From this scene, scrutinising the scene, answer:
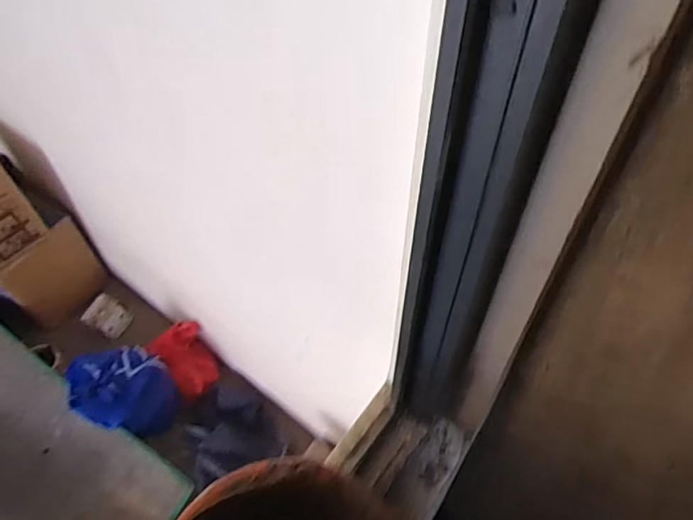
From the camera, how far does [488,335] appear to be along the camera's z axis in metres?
0.609

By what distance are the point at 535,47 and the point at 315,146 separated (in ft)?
5.095

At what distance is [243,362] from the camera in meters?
1.610

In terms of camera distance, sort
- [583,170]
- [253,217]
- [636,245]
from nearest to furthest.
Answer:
[583,170] < [636,245] < [253,217]

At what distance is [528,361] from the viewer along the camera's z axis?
2.205ft

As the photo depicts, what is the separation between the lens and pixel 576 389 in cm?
64.3

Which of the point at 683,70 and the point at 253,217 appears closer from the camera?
the point at 683,70

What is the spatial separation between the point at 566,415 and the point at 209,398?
1060mm

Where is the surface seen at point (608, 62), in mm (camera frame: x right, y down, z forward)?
(159, -120, 341)

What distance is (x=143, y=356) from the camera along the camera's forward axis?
1485mm

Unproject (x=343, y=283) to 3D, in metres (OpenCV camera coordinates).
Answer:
(-0.010, 0.074, 1.743)

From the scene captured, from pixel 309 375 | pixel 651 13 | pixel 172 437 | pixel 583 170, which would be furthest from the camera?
pixel 309 375

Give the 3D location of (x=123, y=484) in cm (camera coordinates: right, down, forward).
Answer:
(-54.8, 54.9, 138.0)

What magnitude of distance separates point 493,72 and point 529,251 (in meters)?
0.192

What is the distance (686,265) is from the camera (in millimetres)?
452

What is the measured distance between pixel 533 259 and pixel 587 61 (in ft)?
0.626

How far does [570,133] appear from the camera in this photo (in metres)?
0.391

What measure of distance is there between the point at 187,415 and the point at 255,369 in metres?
0.227

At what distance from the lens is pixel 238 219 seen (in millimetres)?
1841

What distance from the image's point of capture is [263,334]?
5.499 ft

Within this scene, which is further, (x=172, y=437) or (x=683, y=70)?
(x=172, y=437)

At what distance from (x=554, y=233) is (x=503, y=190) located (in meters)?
0.078

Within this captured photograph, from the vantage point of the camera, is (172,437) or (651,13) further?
(172,437)
